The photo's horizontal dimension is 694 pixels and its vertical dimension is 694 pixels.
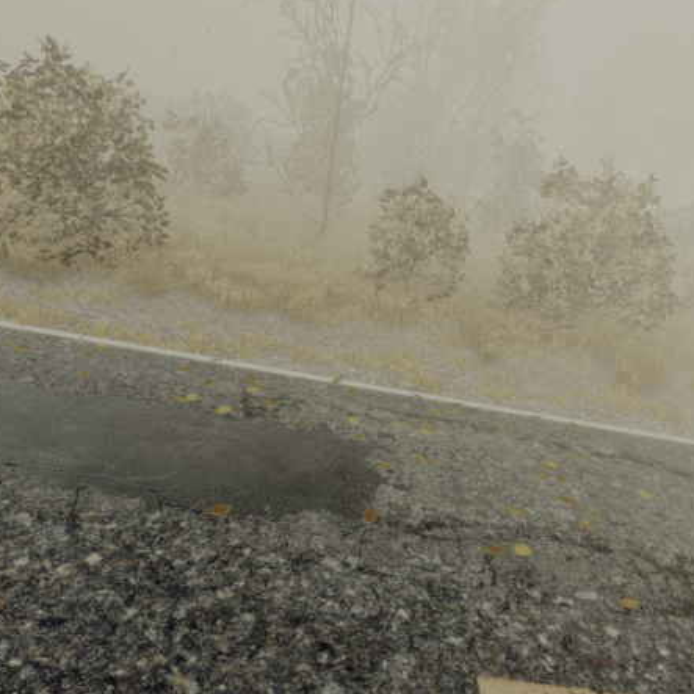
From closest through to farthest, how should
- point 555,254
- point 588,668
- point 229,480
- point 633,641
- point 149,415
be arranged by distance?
point 588,668
point 633,641
point 229,480
point 149,415
point 555,254

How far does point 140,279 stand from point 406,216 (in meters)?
5.02

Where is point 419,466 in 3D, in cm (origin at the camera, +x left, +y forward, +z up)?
(-68, 463, -110)

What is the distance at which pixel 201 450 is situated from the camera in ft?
14.4

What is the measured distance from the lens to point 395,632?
3.01 metres

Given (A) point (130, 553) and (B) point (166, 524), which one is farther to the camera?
(B) point (166, 524)

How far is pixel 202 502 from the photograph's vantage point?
3806mm

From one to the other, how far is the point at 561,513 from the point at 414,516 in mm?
1372

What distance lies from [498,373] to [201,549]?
5.07m

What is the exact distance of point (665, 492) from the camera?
4.81m

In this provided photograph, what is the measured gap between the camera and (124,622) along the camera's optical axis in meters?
2.88

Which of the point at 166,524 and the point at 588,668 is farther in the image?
the point at 166,524

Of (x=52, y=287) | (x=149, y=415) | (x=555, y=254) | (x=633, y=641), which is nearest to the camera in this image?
(x=633, y=641)

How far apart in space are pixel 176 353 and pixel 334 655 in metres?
4.20

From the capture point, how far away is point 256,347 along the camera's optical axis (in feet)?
23.2

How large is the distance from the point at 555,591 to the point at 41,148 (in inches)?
366

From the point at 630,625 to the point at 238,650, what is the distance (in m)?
2.52

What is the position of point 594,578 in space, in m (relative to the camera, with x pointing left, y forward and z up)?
(-1.83, 3.60, -1.71)

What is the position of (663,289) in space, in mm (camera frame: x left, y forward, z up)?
(-6069, 9070, 1111)

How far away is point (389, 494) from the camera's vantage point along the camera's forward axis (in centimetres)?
418

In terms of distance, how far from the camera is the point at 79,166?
9.01 metres

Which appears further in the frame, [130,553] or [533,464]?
[533,464]

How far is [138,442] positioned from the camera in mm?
4365
